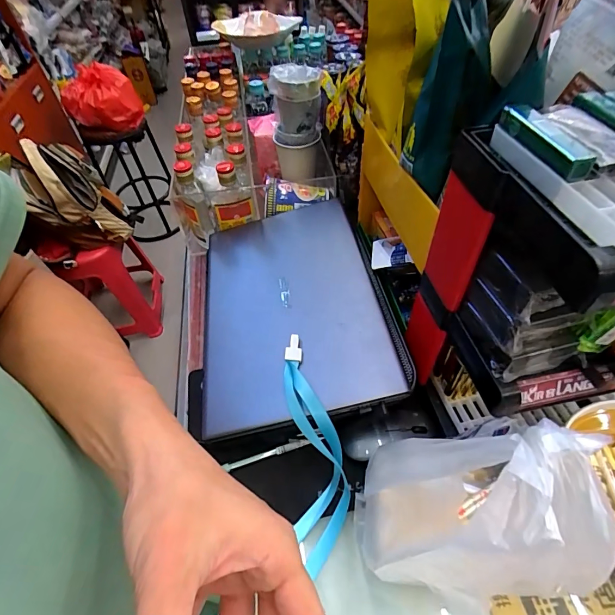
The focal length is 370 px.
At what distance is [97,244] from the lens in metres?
1.30

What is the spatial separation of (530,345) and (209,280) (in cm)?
44.0

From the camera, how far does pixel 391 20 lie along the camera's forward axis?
420 mm

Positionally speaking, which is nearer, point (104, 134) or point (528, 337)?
point (528, 337)

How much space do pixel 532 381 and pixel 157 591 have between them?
288 mm

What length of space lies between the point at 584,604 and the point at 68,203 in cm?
144.2

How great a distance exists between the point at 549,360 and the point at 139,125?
174.6 centimetres

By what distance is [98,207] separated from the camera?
4.098ft

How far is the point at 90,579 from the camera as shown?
0.22 metres

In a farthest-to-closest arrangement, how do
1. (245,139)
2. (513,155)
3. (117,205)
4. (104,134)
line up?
(104,134), (117,205), (245,139), (513,155)

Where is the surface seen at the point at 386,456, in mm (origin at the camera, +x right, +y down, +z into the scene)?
(72, 135, 339)

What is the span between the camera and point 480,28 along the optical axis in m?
0.31

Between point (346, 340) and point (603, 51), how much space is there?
35.7 cm

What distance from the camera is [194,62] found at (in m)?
0.83

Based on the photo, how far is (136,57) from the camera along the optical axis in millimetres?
2223

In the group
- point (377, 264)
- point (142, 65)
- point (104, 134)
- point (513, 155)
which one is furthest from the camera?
point (142, 65)

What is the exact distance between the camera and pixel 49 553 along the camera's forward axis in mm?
198

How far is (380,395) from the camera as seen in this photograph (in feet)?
1.27

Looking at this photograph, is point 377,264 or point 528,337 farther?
point 377,264

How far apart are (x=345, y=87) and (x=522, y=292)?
50.1cm

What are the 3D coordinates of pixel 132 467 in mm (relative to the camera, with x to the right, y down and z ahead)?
(-92, 84, 196)

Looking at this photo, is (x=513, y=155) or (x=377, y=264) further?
(x=377, y=264)

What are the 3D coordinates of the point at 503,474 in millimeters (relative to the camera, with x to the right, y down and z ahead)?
(99, 85, 188)
